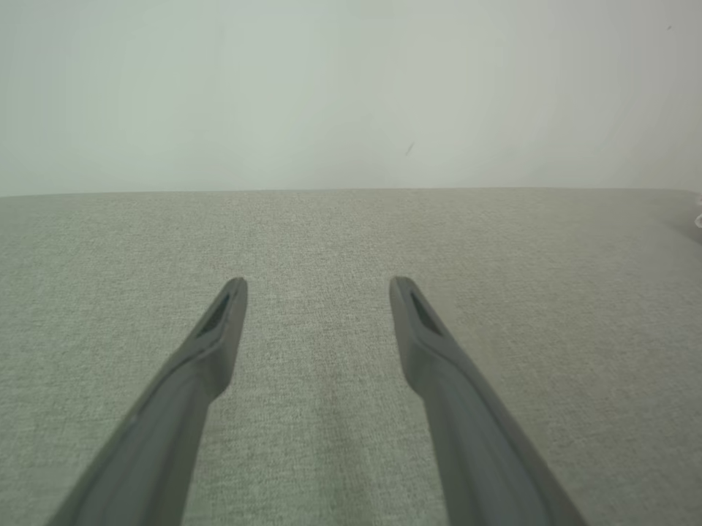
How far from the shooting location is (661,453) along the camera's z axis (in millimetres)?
171

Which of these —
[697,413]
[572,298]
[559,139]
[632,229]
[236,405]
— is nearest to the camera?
[236,405]

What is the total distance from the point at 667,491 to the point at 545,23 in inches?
23.04

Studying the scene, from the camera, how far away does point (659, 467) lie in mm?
166

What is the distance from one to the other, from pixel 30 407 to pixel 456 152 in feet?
1.98

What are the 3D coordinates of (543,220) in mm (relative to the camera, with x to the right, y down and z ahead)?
(186, -41, 364)

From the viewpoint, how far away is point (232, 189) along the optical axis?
0.53 meters

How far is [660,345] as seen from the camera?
0.23m

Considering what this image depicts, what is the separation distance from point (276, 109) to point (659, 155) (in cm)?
71.2

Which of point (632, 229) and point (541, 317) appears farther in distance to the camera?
point (632, 229)

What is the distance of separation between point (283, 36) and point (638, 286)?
455 mm

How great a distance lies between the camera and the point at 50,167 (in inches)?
17.43

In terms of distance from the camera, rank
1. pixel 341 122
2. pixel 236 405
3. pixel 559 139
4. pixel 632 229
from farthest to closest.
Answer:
1. pixel 559 139
2. pixel 341 122
3. pixel 632 229
4. pixel 236 405

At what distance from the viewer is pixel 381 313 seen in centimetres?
21.8

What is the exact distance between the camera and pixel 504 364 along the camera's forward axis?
199 millimetres

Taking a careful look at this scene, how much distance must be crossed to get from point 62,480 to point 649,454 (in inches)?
10.16

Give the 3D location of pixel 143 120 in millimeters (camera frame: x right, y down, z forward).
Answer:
(-273, -190, 448)

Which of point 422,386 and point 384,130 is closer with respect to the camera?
point 422,386

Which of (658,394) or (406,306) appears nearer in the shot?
(406,306)

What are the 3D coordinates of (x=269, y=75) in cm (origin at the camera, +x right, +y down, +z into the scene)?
(-10.7, -24.7, 46.4)

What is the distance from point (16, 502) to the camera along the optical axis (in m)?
0.11

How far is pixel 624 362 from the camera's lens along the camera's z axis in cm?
21.3

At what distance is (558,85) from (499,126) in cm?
10.3
